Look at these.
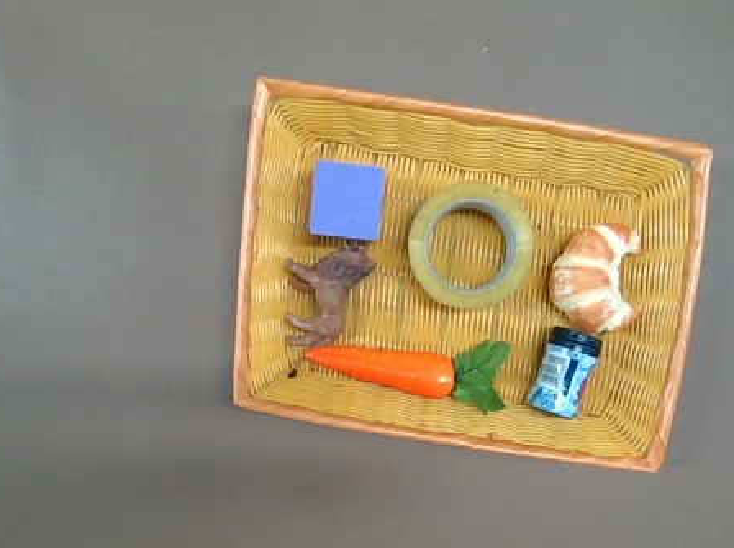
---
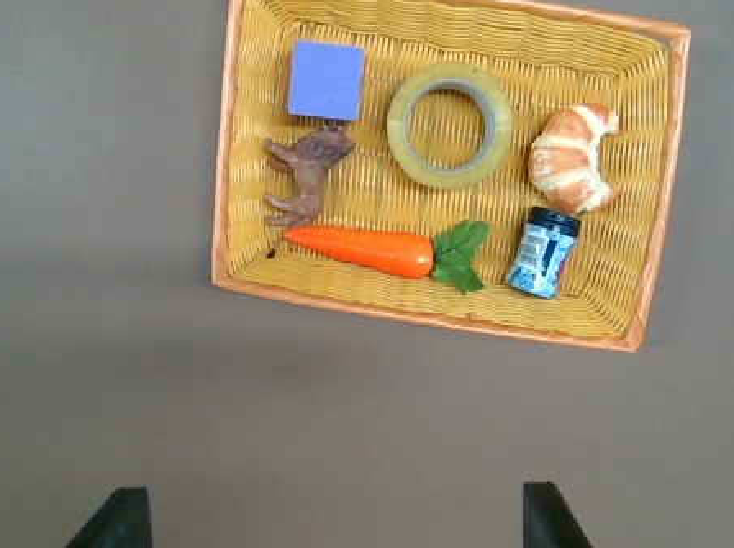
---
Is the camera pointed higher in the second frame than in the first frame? no
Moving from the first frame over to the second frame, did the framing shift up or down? down
